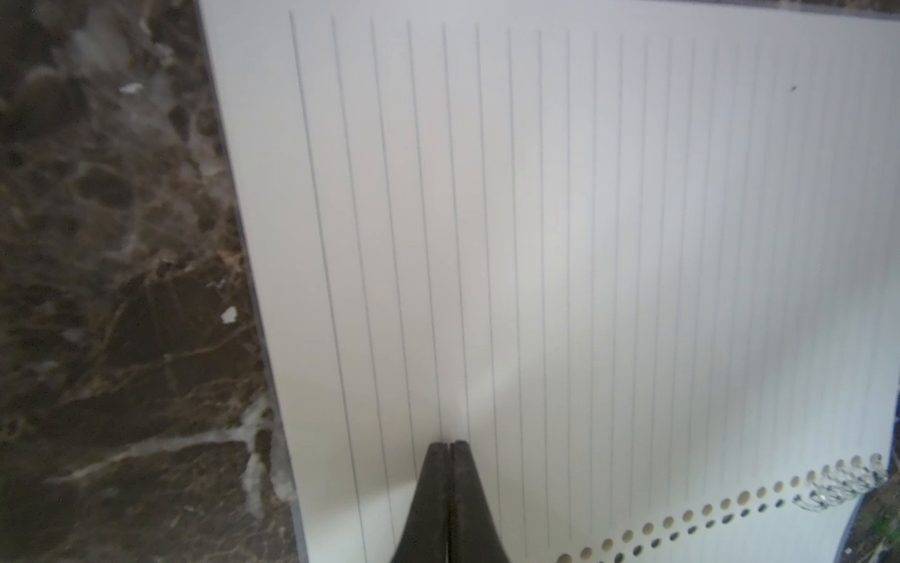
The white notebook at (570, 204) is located three inches from the end effector's fingertips.
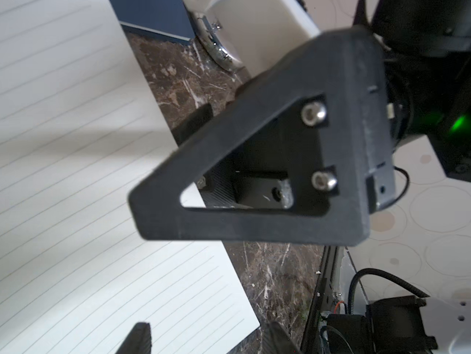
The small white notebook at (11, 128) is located six inches from the end effector's fingertips.
